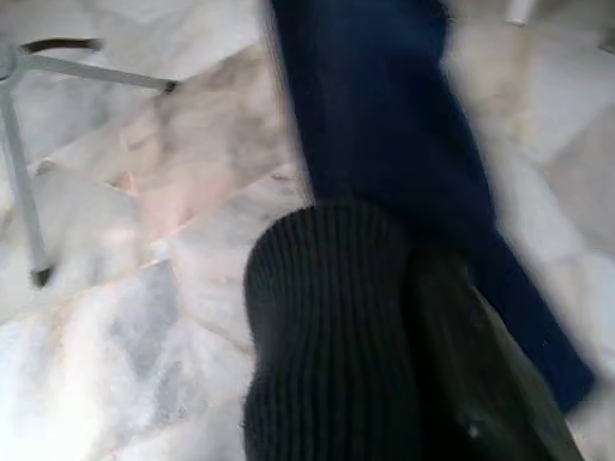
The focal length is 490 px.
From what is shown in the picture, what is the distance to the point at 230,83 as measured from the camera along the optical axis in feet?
3.265

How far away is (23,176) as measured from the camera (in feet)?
2.565

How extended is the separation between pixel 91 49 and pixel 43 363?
0.697 meters

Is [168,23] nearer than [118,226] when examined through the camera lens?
No

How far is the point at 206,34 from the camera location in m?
1.066

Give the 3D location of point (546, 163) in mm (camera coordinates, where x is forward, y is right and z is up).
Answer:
(824, 408, 114)

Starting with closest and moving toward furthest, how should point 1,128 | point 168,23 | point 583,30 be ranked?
point 1,128
point 583,30
point 168,23

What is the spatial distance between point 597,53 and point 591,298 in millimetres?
463

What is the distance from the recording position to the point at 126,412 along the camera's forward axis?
0.762 metres

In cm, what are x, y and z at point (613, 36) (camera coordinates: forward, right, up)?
(88.5, 56.5, 35.9)

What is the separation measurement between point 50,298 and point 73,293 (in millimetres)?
43

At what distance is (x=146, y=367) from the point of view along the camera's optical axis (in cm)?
78.5

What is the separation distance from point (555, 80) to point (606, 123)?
0.382 feet

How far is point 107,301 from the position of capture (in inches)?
33.25

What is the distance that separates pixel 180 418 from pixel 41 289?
361 mm

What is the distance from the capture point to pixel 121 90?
104.1 centimetres

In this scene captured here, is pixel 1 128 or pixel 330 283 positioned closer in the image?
pixel 330 283

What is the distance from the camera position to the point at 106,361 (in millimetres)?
802

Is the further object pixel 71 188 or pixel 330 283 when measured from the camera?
pixel 71 188

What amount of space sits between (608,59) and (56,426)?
1128 millimetres

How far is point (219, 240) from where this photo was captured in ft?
2.804

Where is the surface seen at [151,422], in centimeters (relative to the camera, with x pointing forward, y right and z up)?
(74.9, -23.6, -29.2)

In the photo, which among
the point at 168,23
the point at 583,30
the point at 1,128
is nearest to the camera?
the point at 1,128
